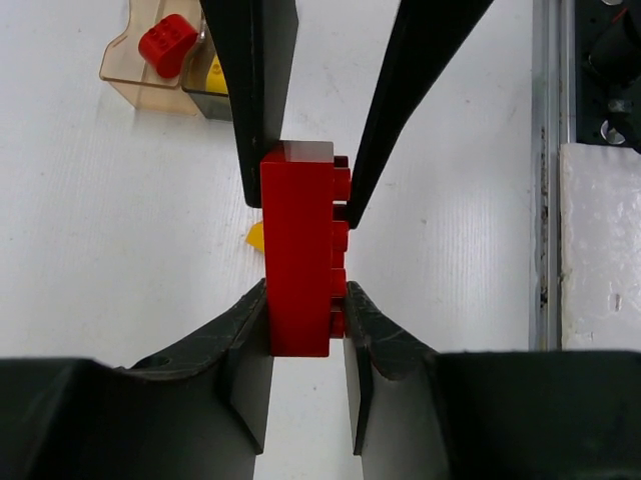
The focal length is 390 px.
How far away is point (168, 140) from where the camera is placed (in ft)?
1.410

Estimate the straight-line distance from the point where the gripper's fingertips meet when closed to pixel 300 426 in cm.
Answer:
28.9

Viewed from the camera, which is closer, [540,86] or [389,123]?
[389,123]

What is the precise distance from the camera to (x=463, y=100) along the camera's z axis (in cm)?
44.3

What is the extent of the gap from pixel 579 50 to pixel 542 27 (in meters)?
0.050

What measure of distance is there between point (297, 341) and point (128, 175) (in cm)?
37.6

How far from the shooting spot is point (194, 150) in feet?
1.405

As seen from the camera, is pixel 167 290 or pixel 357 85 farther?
pixel 357 85

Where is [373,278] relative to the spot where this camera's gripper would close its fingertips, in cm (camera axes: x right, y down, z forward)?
(5.8, 1.8, 26.1)

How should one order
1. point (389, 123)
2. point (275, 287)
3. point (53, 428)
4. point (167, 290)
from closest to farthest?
point (53, 428) → point (389, 123) → point (275, 287) → point (167, 290)

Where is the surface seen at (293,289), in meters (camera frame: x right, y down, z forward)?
(-0.009, 0.013, 0.118)

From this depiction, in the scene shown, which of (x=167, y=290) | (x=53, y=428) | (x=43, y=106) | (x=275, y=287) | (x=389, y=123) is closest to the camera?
(x=53, y=428)

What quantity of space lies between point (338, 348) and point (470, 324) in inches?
5.49

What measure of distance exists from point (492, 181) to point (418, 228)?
0.327ft

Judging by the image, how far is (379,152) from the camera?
104 mm

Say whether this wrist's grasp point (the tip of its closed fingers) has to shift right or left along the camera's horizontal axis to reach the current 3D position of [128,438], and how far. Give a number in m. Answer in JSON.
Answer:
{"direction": "left", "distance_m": 0.016}

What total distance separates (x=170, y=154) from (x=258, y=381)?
1.254ft

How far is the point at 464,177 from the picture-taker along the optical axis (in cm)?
42.9

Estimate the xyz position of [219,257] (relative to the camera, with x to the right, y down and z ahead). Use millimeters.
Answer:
(-109, 13, 411)

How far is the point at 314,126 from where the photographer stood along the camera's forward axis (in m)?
0.435

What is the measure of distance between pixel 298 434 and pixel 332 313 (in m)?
0.310

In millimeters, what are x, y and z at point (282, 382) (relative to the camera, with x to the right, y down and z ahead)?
(-41, 138, 393)

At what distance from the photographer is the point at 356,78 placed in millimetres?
445

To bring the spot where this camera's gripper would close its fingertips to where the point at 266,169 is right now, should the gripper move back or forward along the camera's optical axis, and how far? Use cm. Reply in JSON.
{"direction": "back", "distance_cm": 4.6}

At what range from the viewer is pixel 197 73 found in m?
0.402

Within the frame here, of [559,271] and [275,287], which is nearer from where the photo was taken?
[275,287]

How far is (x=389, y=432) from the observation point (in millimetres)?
56
